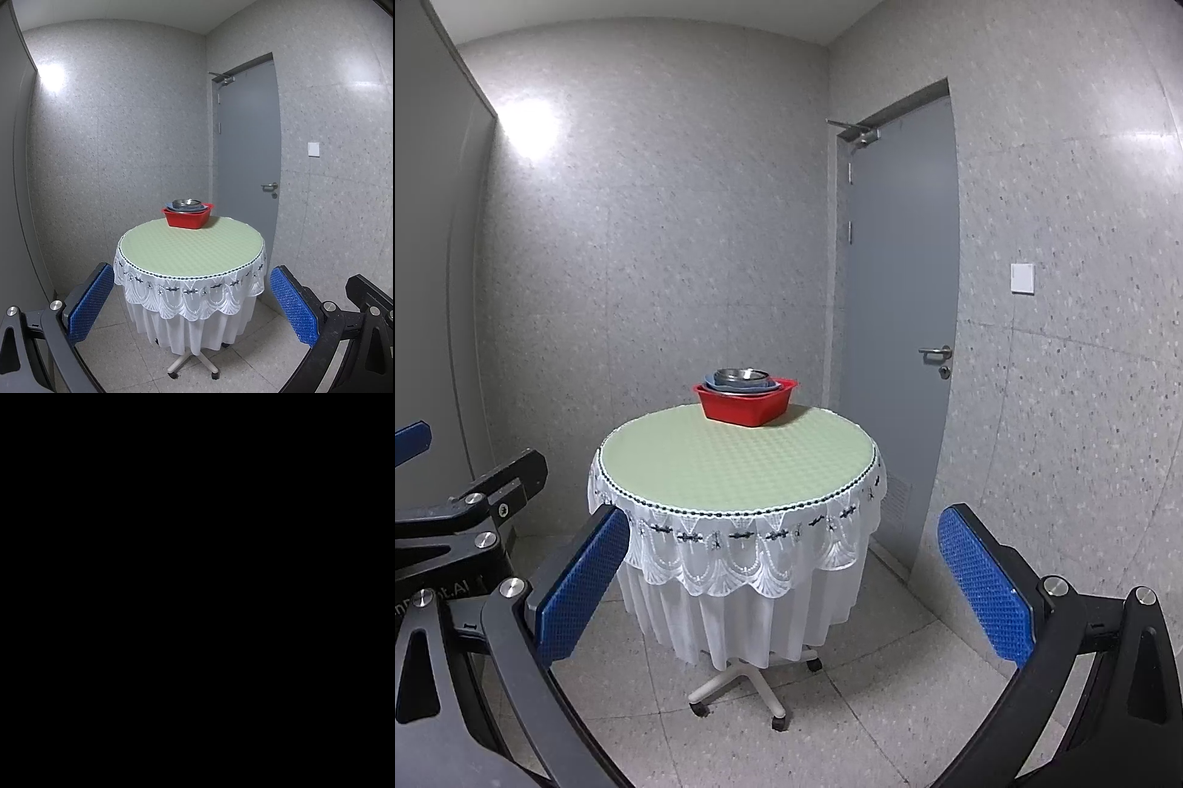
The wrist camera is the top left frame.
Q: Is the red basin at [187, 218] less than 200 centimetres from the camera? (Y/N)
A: Y.
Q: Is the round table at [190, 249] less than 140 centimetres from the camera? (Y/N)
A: Y.
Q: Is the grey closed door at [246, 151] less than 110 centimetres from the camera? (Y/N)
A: N.
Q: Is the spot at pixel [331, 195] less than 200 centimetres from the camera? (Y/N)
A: Y.
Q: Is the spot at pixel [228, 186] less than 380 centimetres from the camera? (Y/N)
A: Y.
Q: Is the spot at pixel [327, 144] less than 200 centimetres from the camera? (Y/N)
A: Y.
